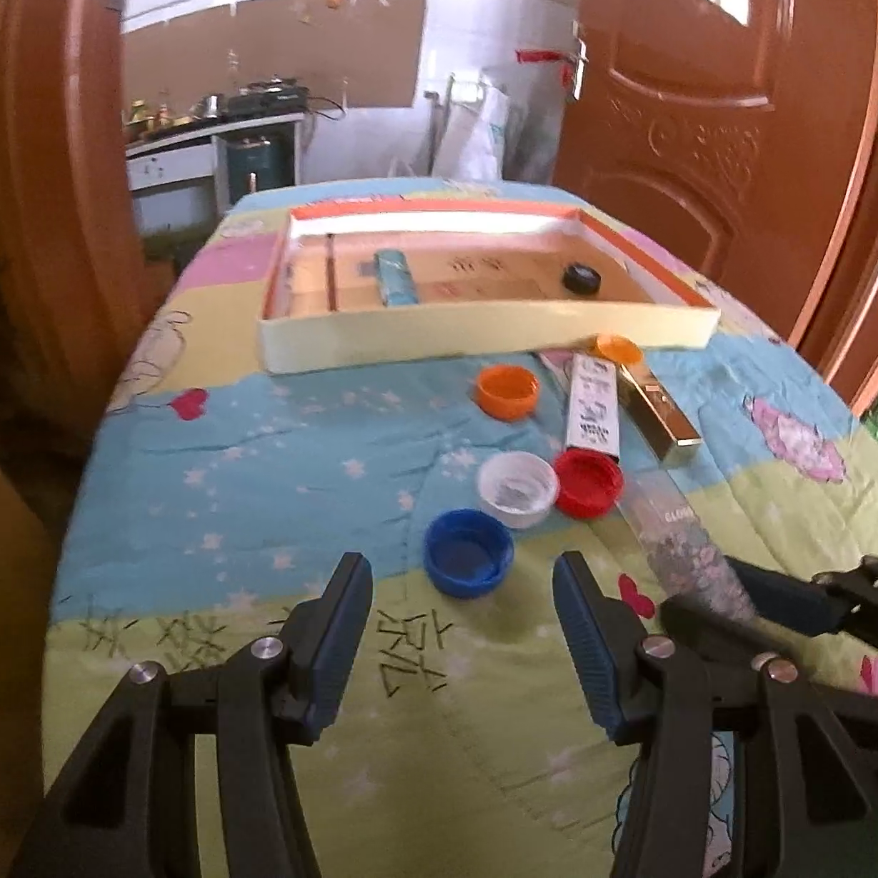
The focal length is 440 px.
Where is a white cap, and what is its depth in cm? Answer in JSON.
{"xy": [517, 486], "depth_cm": 16.8}
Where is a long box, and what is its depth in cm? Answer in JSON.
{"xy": [684, 543], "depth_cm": 14.6}
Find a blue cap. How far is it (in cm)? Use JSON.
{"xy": [469, 551], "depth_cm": 15.2}
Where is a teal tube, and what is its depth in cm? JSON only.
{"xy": [398, 278], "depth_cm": 26.8}
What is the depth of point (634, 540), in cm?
16.5
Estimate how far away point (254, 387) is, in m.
0.203
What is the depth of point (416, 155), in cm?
177.0
